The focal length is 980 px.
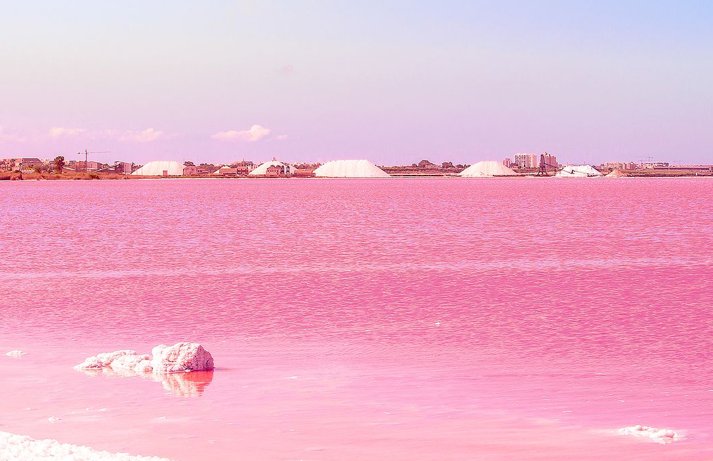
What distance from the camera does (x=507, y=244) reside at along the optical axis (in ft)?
148

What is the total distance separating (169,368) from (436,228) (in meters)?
45.6

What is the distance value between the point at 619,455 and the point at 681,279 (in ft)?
68.7

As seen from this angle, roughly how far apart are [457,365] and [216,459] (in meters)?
6.75

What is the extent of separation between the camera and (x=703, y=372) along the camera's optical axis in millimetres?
15832

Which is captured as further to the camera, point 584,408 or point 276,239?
point 276,239

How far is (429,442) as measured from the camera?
1085cm

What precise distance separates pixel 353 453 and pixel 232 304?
45.6 ft

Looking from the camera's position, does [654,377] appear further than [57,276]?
No

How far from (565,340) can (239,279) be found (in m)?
13.0

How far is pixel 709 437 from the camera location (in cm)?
1130

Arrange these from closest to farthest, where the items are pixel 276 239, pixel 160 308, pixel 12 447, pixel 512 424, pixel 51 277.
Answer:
pixel 12 447, pixel 512 424, pixel 160 308, pixel 51 277, pixel 276 239

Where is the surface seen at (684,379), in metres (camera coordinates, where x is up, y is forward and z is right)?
(-2.32, 15.23, 5.12)

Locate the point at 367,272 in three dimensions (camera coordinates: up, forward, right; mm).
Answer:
(-1357, 31393, 358)

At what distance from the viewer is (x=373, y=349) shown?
17690mm

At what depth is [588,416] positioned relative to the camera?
12.3 metres

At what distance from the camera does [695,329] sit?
2051 cm

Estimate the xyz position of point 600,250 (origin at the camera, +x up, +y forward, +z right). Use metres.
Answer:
(-0.85, 41.51, 10.34)

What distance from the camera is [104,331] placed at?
64.7 ft

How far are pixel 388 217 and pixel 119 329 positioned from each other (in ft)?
180

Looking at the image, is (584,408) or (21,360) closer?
(584,408)

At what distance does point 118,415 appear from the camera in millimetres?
12091

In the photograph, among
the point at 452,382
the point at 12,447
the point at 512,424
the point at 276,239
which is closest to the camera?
the point at 12,447
